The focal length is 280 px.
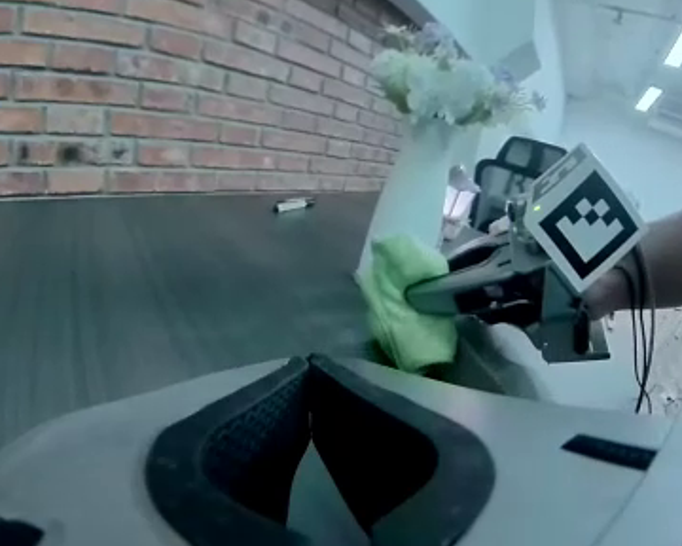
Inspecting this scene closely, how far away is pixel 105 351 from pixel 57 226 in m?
0.29

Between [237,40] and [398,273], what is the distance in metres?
0.62

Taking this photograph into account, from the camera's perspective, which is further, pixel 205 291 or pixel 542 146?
pixel 542 146

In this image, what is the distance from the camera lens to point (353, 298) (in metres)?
0.38

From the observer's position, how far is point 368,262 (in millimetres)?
383

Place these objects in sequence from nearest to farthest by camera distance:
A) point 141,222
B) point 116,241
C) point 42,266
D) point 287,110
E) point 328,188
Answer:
point 42,266 → point 116,241 → point 141,222 → point 287,110 → point 328,188

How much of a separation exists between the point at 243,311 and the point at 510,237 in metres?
0.26

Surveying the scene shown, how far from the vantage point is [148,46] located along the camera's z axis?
364 mm

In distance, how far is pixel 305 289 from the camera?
1.204 ft

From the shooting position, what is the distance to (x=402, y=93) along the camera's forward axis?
0.923ft

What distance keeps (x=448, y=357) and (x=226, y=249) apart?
1.058ft

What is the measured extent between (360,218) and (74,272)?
23.75 inches

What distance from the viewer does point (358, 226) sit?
0.66 meters

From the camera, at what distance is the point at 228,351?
242 millimetres

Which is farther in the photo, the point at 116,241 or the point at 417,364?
the point at 116,241

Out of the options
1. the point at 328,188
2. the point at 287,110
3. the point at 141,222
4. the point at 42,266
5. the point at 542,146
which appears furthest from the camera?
the point at 542,146

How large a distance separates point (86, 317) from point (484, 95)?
444 mm

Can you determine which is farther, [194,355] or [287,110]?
[287,110]

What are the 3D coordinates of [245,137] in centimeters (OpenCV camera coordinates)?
(-23.1, -32.9, 62.1)

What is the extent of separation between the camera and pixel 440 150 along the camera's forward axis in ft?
1.02

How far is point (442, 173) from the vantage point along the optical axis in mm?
327

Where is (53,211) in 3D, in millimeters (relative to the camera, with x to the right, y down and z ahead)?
(-480, -82, 335)

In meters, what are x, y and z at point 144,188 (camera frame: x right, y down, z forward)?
(-0.416, -0.168, 0.504)
